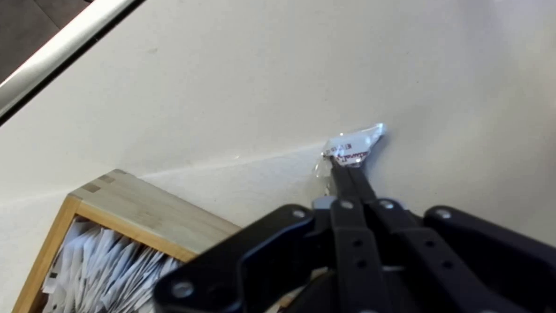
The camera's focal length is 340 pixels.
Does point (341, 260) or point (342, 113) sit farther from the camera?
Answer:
point (342, 113)
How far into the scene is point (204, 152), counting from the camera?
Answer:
24.0cm
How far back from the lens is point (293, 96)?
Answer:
23.6cm
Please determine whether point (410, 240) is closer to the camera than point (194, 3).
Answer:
yep
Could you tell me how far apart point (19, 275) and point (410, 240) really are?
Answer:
27.6cm
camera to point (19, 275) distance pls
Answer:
24.9cm
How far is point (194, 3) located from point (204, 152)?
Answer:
9.7cm
